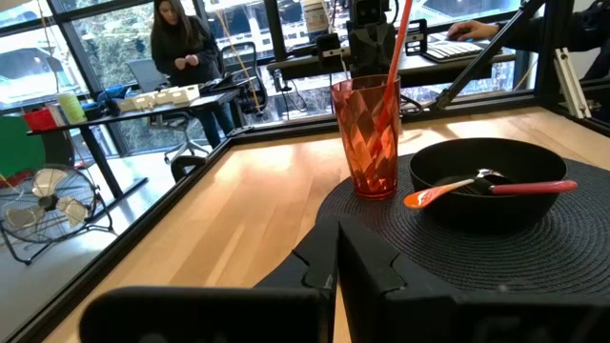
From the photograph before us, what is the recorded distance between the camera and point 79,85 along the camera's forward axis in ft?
11.829

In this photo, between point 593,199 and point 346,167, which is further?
point 346,167

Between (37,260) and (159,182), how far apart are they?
1.195 metres

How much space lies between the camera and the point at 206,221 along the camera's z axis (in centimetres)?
49.5

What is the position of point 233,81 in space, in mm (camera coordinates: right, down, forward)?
(-679, -856, 2825)

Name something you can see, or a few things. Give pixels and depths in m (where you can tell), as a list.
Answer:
- red straw (400, 38)
- desk (143, 111): 2.266 m

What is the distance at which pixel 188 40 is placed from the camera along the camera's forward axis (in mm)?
2554

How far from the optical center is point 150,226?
0.498 m

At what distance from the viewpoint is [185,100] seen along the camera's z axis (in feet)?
7.431

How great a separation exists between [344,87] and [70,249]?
2639 mm

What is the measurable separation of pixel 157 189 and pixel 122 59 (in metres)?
1.680

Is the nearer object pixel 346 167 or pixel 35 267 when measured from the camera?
pixel 346 167

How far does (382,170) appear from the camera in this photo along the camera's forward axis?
438mm

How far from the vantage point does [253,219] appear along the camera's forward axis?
1.567 feet

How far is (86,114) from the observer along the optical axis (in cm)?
240.5

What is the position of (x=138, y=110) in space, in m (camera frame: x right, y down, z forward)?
(-1.292, -0.486, 2.337)

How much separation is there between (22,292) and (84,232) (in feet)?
2.002
